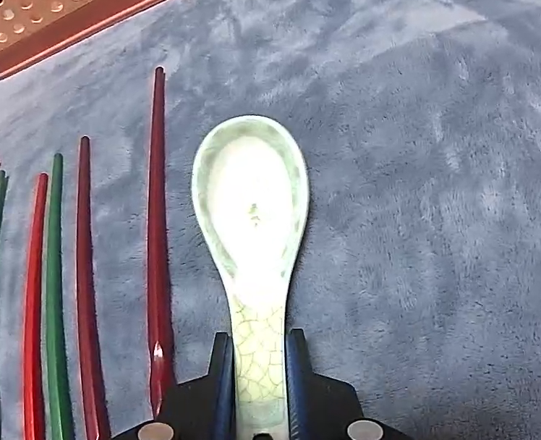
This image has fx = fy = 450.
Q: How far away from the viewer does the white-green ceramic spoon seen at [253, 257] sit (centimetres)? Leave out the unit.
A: 13.6
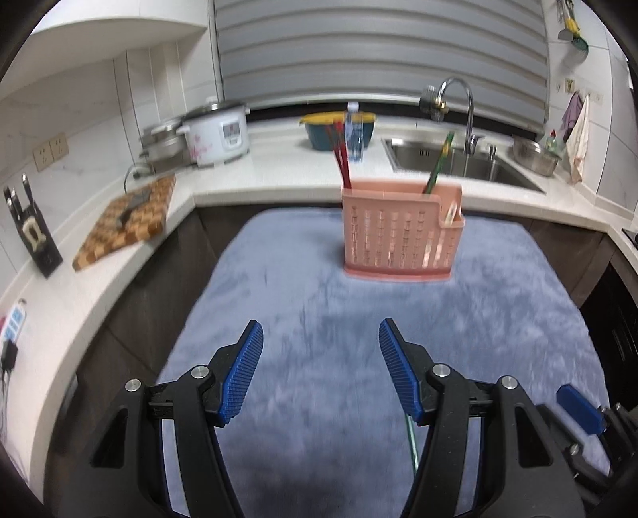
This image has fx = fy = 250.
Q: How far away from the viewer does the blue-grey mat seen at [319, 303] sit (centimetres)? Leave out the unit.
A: 35.6
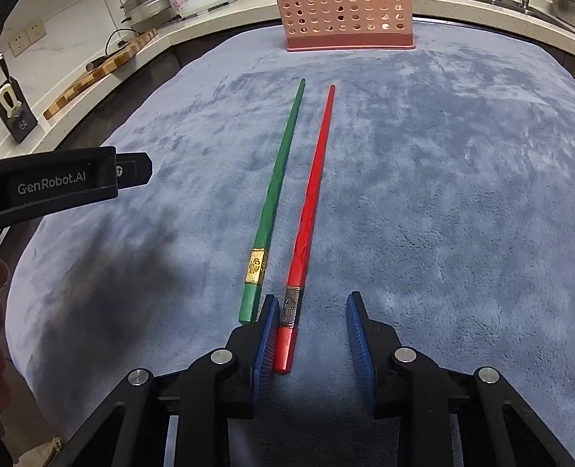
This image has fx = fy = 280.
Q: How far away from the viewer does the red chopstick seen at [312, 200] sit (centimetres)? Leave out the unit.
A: 15.7
